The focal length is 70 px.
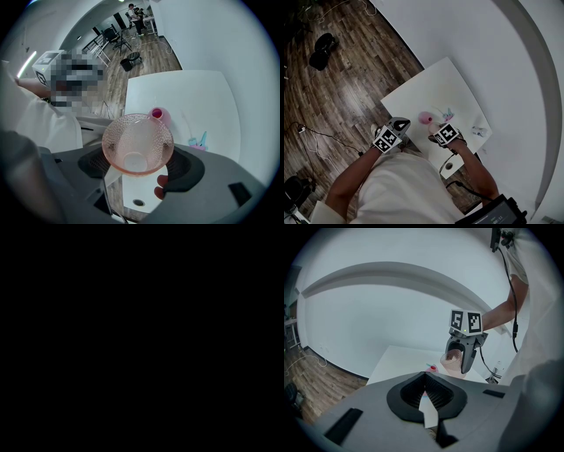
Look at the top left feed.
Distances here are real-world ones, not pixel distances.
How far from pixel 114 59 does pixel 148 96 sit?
109.85 inches

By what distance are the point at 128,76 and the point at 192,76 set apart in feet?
5.181

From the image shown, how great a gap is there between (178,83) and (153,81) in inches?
5.34

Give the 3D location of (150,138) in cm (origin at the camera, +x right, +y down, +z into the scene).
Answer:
(1.3, 3.0, 6.8)

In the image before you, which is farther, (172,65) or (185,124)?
(172,65)

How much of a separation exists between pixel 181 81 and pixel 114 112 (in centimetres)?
133.0

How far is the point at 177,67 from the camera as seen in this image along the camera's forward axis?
1188 millimetres

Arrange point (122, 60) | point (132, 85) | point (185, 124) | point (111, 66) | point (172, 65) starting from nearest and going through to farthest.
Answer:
point (185, 124)
point (132, 85)
point (172, 65)
point (122, 60)
point (111, 66)

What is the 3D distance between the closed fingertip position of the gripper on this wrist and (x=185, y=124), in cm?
24.5

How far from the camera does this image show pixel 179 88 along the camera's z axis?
29.5 centimetres

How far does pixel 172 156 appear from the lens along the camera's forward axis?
6.0 centimetres

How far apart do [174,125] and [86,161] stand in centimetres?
29.3

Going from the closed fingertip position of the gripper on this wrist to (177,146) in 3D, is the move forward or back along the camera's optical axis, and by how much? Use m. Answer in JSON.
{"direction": "back", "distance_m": 0.045}

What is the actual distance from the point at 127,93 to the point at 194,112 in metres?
0.359

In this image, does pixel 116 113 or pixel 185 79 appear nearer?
pixel 185 79

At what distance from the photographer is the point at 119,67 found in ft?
6.041

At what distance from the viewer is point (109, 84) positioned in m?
1.715

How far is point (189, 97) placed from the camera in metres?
0.266

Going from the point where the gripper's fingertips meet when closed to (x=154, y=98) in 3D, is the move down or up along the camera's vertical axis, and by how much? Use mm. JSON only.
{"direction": "up", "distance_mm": 115}

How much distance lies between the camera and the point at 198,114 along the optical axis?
234mm

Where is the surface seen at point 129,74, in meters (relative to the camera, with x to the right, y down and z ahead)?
(-0.230, -0.955, 1.587)

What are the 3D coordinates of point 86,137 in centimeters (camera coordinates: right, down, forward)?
(-22.1, 11.3, 22.9)

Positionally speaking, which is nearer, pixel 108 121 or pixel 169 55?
pixel 108 121

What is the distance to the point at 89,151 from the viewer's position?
0.151ft

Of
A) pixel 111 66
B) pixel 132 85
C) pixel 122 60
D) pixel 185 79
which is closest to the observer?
pixel 185 79

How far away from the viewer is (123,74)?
1.657 meters

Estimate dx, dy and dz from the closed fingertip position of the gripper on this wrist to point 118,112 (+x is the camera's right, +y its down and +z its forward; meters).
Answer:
(-0.402, -0.011, 1.235)
